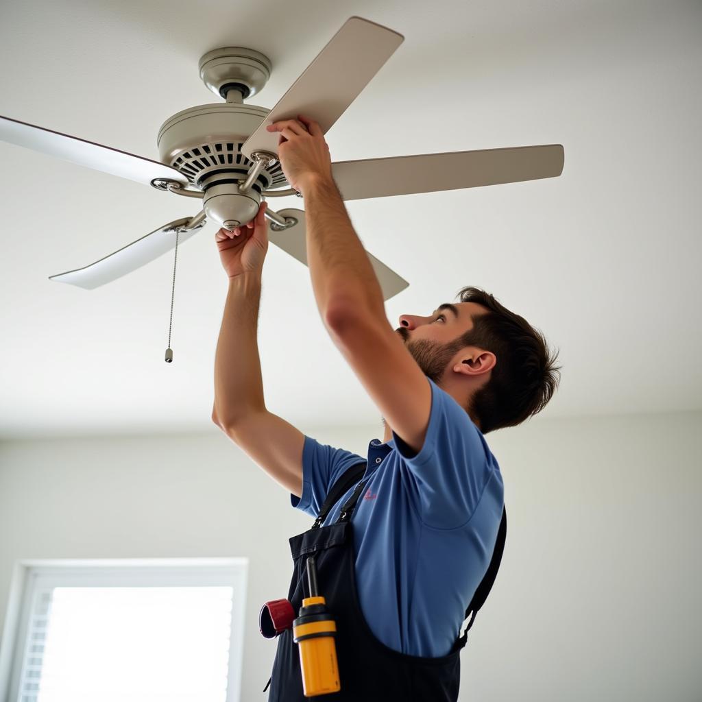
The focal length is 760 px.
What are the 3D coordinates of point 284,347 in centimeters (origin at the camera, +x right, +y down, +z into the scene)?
(-24, -1, 282)

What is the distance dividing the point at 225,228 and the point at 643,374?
84.6 inches

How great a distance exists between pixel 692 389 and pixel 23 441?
3.20 metres

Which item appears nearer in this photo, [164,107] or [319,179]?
[319,179]

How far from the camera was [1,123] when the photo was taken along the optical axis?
119 centimetres

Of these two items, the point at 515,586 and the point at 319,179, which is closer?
the point at 319,179

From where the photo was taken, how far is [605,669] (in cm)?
312

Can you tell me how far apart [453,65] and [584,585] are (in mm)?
2477

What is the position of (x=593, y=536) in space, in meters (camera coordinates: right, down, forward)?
(1.06, 0.81, 3.33)

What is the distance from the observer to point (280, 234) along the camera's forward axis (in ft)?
5.16

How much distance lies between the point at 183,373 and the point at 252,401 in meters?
1.66

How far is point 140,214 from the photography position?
2.01m

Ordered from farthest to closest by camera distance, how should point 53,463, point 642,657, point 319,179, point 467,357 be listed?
point 53,463 > point 642,657 > point 467,357 > point 319,179

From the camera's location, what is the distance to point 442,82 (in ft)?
5.17

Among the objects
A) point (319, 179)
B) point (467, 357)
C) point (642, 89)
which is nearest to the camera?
point (319, 179)

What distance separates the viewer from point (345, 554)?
44.6 inches

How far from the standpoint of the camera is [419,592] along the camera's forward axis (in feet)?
3.46

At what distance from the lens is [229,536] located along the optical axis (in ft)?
11.7

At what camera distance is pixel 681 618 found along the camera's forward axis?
10.4ft

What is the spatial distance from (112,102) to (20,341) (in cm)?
143

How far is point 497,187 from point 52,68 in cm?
105

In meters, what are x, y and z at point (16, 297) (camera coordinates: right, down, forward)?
(-1.08, -0.17, 2.46)

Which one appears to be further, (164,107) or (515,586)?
(515,586)
